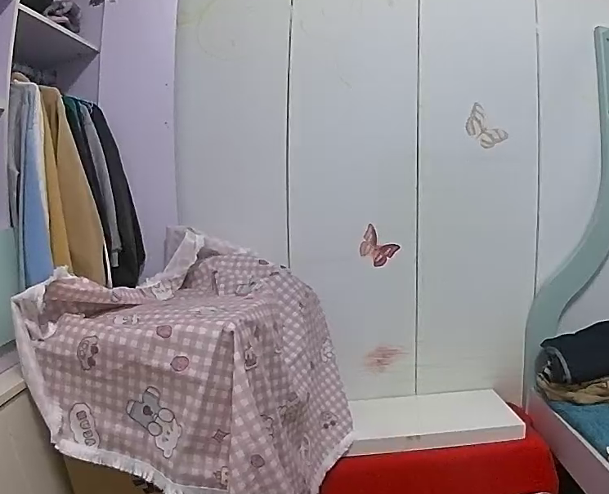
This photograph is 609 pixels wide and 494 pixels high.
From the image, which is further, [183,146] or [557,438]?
[183,146]

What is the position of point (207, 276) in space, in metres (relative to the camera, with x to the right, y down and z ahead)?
(-0.277, 0.075, 1.429)

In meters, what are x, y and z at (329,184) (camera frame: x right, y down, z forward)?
(0.074, -0.195, 1.582)

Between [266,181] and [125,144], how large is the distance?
469 mm

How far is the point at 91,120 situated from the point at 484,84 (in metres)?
1.194

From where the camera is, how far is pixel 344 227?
1.587 m

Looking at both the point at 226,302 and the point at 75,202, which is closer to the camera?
the point at 226,302

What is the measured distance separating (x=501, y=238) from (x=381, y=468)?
828 millimetres

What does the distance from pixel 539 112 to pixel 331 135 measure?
2.245ft

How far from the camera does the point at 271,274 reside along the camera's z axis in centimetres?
134.8

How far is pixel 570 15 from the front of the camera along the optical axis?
147.9 cm

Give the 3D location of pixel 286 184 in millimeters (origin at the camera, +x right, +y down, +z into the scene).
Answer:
(-60, -196, 1588)

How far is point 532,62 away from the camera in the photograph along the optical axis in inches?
59.38

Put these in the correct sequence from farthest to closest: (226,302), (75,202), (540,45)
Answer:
(540,45) > (75,202) > (226,302)

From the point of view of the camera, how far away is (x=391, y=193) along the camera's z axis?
157.4 cm

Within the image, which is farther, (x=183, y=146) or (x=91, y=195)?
(x=183, y=146)

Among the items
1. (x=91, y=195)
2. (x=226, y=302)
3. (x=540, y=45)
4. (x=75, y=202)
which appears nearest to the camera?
(x=226, y=302)

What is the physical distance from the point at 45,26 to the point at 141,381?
99.4 cm

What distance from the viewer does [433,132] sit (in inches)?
61.08

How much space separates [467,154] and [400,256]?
1.299 ft

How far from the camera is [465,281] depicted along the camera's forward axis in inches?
62.11

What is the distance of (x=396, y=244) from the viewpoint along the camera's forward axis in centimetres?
158.2

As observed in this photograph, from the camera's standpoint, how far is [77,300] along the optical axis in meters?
1.001
